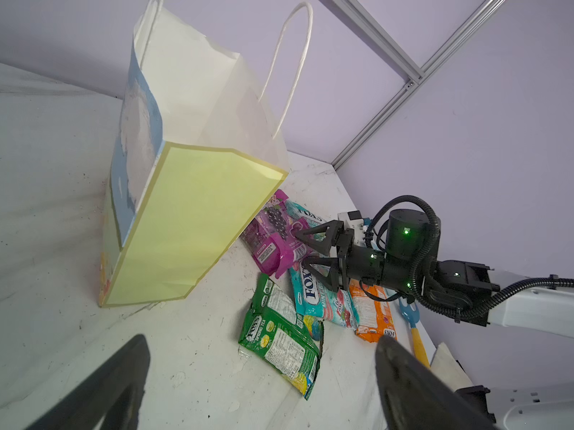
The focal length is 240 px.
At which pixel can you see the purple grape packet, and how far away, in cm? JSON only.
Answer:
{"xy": [268, 238], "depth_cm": 45.7}

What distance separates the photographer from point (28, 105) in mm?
366

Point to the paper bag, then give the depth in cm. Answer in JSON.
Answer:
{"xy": [187, 208], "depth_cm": 19.7}

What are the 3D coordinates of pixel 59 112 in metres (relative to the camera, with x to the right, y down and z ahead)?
(-0.408, -0.172, 0.393)

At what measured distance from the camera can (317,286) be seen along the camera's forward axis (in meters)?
0.508

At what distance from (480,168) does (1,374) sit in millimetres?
1007

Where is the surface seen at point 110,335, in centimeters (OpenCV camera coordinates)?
(-22.1, 14.0, 28.3)

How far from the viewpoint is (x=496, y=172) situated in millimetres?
704

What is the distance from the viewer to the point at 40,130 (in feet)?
1.175

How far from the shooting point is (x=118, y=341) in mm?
285

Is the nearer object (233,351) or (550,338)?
(233,351)

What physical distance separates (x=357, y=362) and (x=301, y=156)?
613 mm

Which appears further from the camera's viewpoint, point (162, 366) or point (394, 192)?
point (394, 192)

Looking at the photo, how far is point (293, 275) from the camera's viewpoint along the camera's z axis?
0.507 meters

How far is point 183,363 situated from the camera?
12.49 inches

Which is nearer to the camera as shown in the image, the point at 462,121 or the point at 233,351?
the point at 233,351

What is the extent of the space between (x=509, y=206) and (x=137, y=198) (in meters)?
0.859

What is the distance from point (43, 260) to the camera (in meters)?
0.278

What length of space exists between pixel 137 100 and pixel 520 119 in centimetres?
88.3
